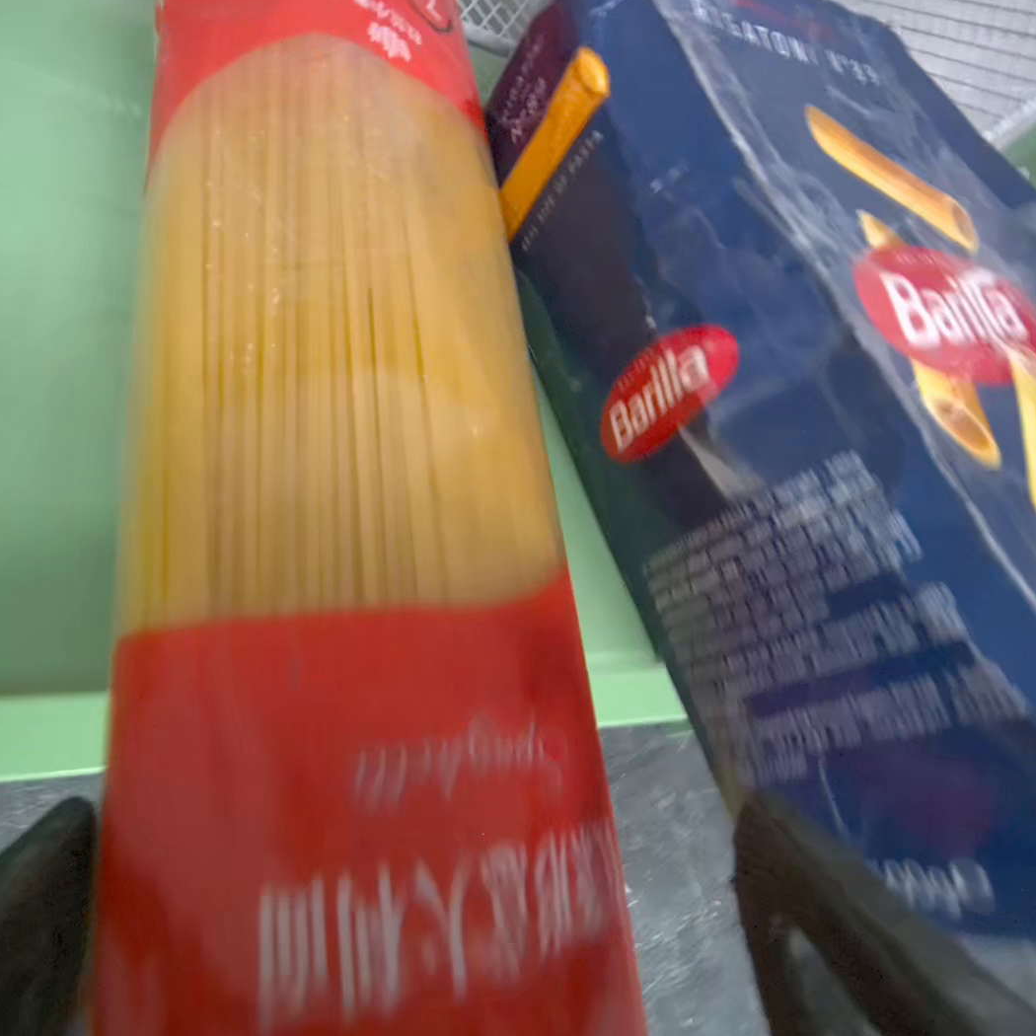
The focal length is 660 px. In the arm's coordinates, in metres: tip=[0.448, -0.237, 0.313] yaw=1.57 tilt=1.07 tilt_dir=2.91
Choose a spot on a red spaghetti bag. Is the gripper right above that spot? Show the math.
Red spaghetti bag: at (335, 415)
Where the gripper would land: (415, 845)
Gap right in the image ≈ -0.022 m
Gap up in the image ≈ 0.049 m
Image right, in the arm's axes = (cos(yaw), sin(yaw)) = (cos(1.57), sin(1.57)) = (0.001, 1.000)
Image up, in the arm's axes = (-sin(yaw), cos(yaw)) = (-1.000, 0.001)
Move = gap right * image right + gap up * image up = -0.022 * (0.001, 1.000) + 0.049 * (-1.000, 0.001) = (-0.049, -0.022) m
Goal = tip + move = (0.448, -0.237) + (-0.049, -0.022) = (0.399, -0.259) m
Distance to move = sqrt((-0.049)^2 + (-0.022)^2) = 0.054 m
Lined up (within 0.02 m)? 0.054 >= 0.02, so no
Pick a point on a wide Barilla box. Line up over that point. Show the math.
Wide Barilla box: at (911, 415)
Where the gripper would land: (415, 845)
Gap right in the image ≈ 0.061 m
Gap up in the image ≈ 0.053 m
Image right, in the arm's axes = (cos(yaw), sin(yaw)) = (cos(1.57), sin(1.57)) = (0.001, 1.000)
Image up, in the arm's axes = (-sin(yaw), cos(yaw)) = (-1.000, 0.001)
Move = gap right * image right + gap up * image up = 0.061 * (0.001, 1.000) + 0.053 * (-1.000, 0.001) = (-0.053, 0.061) m
Goal = tip + move = (0.448, -0.237) + (-0.053, 0.061) = (0.395, -0.176) m
Distance to move = sqrt((-0.053)^2 + 0.061^2) = 0.081 m
Lined up before moving (within 0.02 m)? 0.081 >= 0.02, so no
